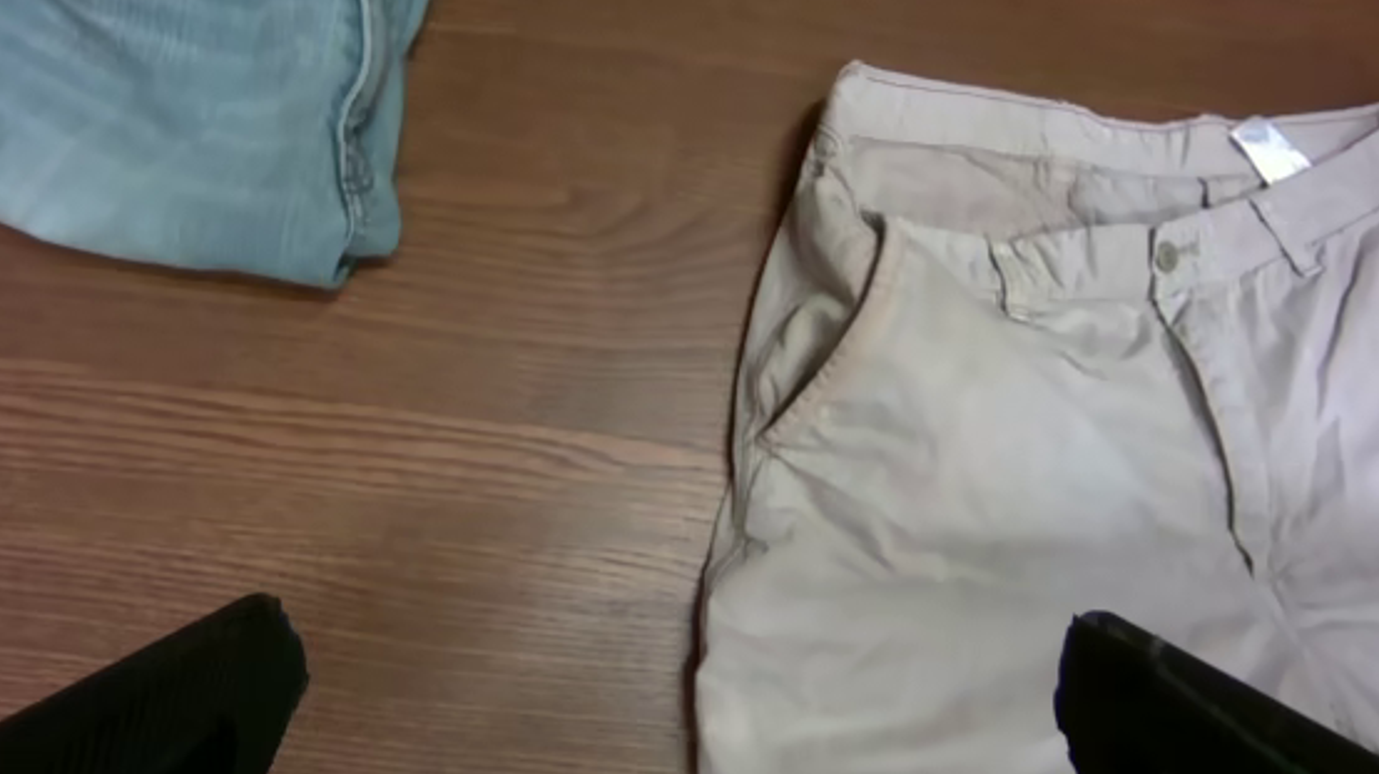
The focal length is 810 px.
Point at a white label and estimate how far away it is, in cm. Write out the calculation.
Location: (1260, 148)
Edge pixels: (1250, 123), (1289, 174)
Apparent size = √((1289 - 1250)² + (174 - 123)²) = 64 px
Real size ≈ 3.8 cm
Distance = focal length · real size / apparent size = 810 · 3.8 / 64 = 48.1 cm
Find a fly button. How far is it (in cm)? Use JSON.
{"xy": [1168, 260], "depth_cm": 42.9}
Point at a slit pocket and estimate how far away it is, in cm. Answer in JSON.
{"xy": [815, 379], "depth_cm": 34.1}
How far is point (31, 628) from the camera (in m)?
0.315
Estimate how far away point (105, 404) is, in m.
0.343
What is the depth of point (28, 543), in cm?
32.3
